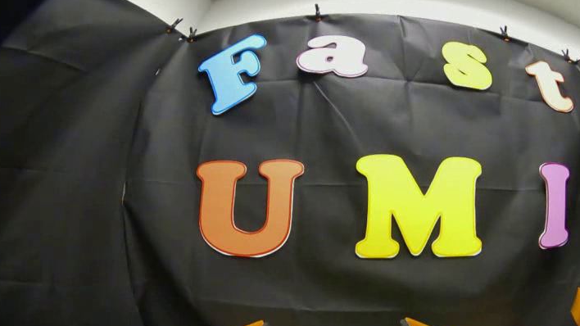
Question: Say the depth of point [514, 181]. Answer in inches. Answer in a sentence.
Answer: Seen from the camera, point [514, 181] lies at a depth of 13.9 inches.

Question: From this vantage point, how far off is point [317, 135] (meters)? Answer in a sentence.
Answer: From the viewpoint of this photo, point [317, 135] is 0.449 meters away.

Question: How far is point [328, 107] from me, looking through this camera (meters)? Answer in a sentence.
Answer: In camera coordinates, point [328, 107] has a depth of 0.460 meters.

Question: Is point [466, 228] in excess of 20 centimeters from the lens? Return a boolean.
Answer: True

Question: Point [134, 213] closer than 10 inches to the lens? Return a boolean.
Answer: False

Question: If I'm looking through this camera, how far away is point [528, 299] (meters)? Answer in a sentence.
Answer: The camera is separated from point [528, 299] by 0.276 meters.

